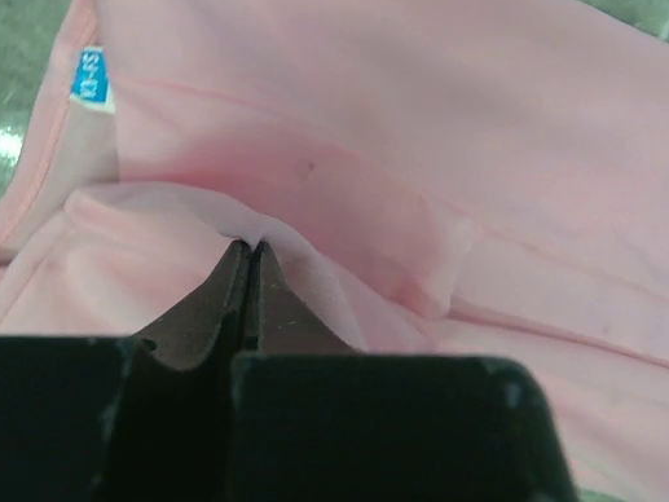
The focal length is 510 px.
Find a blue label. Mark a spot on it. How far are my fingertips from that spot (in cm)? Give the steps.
Where the fingertips would meet: pixel (254, 255), depth ≈ 14.9 cm
Blue label: pixel (91, 84), depth ≈ 20.1 cm
Ahead = object depth − fingertip depth = 20.1 − 14.9 = 5.2 cm
Right of the fingertips ≈ -6.7 cm
Down from the fingertips ≈ -6.2 cm
Straight-line distance = √(ahead² + right² + down²) = √(5.2² + (-6.7)² + (-6.2)²) = 10.5 cm
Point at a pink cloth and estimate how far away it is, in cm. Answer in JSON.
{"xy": [453, 146], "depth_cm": 23.3}
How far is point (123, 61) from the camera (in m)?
0.199
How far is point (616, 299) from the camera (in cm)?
27.3
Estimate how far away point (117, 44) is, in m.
0.196
